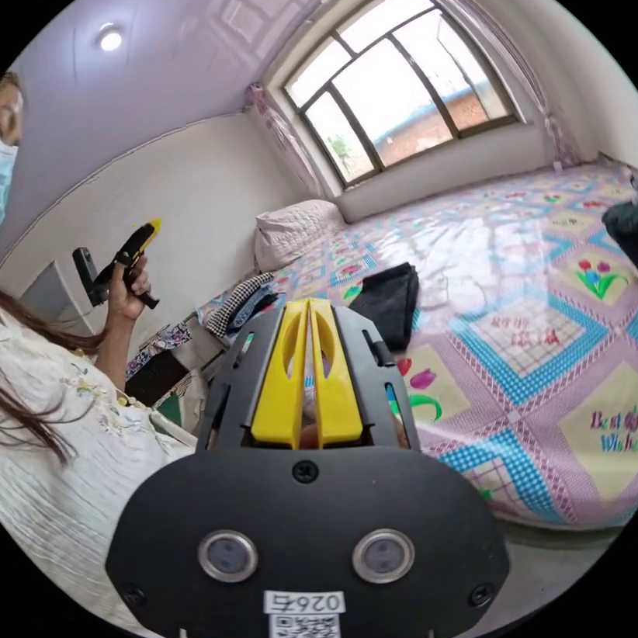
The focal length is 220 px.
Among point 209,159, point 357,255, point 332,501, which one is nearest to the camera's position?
point 332,501

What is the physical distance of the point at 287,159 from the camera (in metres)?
1.650

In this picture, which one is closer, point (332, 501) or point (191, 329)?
point (332, 501)

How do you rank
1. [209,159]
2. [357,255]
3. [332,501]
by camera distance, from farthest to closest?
1. [209,159]
2. [357,255]
3. [332,501]

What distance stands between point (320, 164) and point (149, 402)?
269.5 cm

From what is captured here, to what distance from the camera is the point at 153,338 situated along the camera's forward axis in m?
1.593

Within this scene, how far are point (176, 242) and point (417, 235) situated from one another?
1817 mm

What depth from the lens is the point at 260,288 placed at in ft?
3.636

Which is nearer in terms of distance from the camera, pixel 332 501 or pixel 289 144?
pixel 332 501

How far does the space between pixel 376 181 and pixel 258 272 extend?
1.300 meters

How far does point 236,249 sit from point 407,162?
1.625m

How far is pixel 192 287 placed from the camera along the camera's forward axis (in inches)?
67.95

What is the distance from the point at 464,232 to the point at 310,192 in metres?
1.504

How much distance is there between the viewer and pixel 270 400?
7.0cm

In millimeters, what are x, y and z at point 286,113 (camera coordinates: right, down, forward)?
(-280, -1835, 1422)

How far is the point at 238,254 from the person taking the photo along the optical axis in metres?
1.864

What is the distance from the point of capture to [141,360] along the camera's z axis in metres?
1.537

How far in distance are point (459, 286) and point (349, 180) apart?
68.73 inches

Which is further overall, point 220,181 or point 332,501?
point 220,181

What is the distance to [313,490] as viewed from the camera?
4.3 cm

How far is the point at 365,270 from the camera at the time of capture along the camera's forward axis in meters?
0.879

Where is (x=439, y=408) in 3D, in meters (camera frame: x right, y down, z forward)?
(0.195, 0.145, 0.308)

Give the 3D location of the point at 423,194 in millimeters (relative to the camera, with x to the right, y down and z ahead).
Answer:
(805, -933, 1398)
